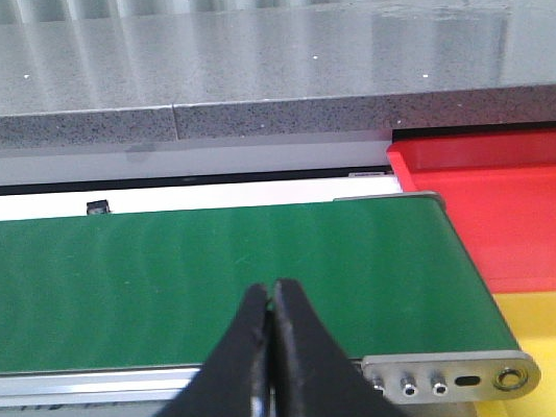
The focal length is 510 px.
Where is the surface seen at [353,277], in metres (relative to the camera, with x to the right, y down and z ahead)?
(0.043, 0.040, 0.301)

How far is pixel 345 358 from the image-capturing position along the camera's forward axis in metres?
0.083

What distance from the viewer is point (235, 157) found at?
1.849 feet

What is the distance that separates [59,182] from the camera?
58.1 cm

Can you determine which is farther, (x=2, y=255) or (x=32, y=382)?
(x=2, y=255)

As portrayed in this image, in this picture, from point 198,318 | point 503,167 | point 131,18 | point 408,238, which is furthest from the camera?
point 131,18

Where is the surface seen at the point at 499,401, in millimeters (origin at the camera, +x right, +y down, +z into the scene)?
(107, 93, 258)

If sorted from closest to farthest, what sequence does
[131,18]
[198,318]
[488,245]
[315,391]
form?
[315,391], [198,318], [488,245], [131,18]

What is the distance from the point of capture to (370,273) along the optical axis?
0.302 metres

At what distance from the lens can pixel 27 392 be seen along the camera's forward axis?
0.838 ft

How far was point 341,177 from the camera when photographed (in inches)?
22.01

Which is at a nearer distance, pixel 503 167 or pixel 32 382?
pixel 32 382

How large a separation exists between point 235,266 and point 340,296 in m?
0.069

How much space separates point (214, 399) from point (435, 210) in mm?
310

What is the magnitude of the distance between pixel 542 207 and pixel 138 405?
15.33 inches

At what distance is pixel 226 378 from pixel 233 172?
0.503 metres

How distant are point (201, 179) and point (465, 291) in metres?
0.354

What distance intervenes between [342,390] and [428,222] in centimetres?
28.6

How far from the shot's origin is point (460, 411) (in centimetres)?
26.3

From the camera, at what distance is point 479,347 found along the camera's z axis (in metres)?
0.247

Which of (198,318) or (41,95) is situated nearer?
(198,318)

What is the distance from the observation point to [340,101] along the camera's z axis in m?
0.503

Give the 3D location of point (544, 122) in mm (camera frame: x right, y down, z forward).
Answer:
(268, -87, 522)
